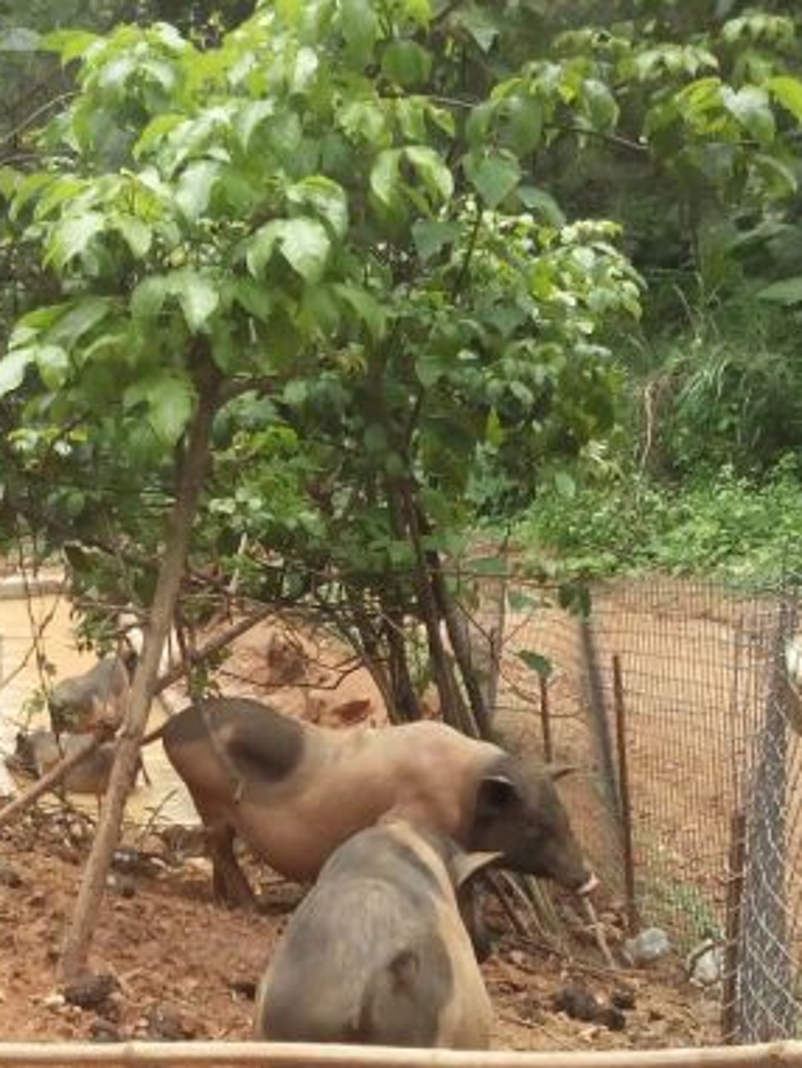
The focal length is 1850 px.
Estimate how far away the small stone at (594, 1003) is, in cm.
616.0
